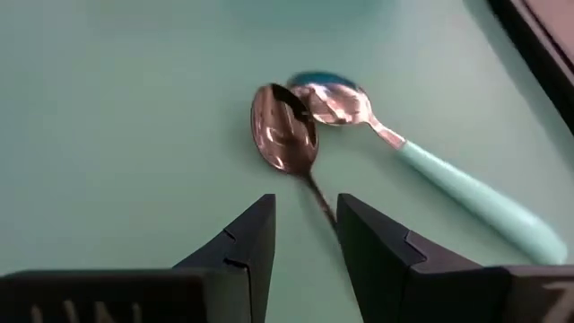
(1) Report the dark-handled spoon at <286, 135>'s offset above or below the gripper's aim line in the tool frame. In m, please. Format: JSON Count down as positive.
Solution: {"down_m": -0.011}
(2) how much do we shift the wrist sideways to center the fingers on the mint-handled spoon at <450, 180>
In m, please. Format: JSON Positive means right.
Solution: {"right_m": 0.087}
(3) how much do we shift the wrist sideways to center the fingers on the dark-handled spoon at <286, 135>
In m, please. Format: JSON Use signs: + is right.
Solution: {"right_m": -0.011}
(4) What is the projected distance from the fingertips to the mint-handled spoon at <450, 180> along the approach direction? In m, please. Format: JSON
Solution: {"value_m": 0.063}
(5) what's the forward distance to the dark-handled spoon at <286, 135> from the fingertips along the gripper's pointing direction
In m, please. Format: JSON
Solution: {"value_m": 0.065}
